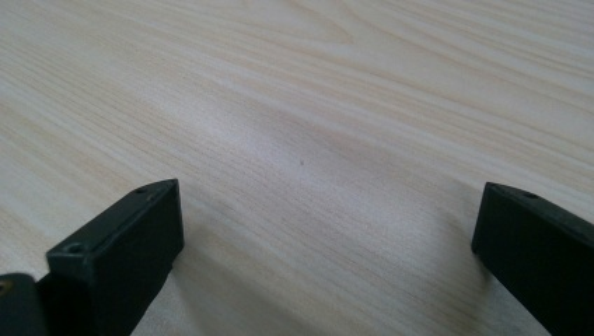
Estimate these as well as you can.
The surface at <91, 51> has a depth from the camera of 5 inches.
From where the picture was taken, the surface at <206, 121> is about 5 inches away.
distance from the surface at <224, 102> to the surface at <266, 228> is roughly 2 inches
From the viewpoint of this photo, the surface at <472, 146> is 5 inches away.
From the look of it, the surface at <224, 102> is 5 inches from the camera.
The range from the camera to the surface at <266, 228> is 4 inches.
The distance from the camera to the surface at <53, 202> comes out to 4 inches.
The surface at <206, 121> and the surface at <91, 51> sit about 3 inches from each other.
